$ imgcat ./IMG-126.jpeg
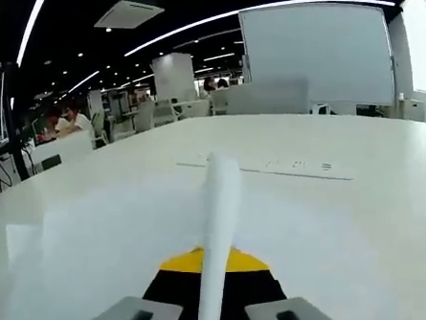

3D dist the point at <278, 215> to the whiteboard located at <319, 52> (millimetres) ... 1070
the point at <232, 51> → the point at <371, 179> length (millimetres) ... 5039
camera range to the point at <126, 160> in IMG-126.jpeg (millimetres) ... 455
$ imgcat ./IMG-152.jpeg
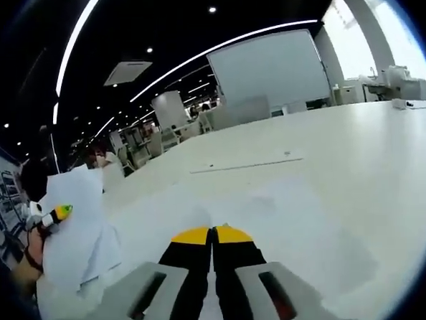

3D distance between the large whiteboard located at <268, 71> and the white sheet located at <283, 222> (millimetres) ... 1143
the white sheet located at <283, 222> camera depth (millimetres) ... 156
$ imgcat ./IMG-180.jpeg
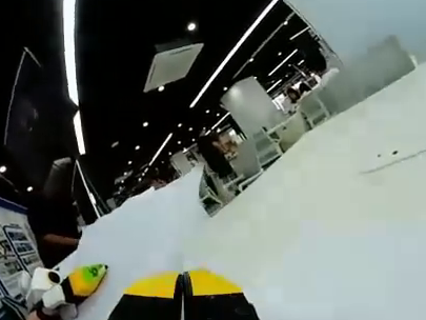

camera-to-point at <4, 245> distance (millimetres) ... 1902
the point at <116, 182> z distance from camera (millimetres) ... 4762
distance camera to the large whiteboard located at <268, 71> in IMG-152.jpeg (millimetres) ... 951
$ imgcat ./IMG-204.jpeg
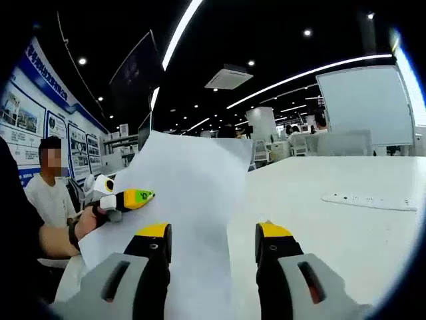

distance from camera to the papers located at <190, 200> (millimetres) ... 185
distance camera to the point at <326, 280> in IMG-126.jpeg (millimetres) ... 102
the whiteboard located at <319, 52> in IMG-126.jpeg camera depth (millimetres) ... 874
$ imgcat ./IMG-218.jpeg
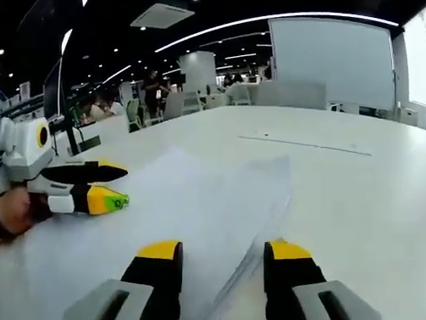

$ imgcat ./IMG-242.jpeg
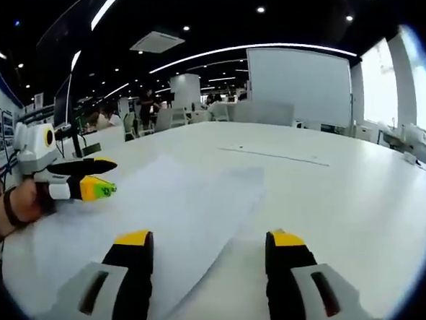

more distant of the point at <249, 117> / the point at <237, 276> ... point at <249, 117>
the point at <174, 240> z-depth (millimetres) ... 128
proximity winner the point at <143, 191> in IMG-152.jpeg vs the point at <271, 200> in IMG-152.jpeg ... point at <271, 200> in IMG-152.jpeg
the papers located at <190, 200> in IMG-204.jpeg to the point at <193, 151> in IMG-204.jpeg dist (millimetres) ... 77
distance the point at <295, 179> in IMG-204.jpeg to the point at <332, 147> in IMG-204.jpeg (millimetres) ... 598
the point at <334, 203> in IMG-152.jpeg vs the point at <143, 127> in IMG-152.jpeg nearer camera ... point at <334, 203> in IMG-152.jpeg
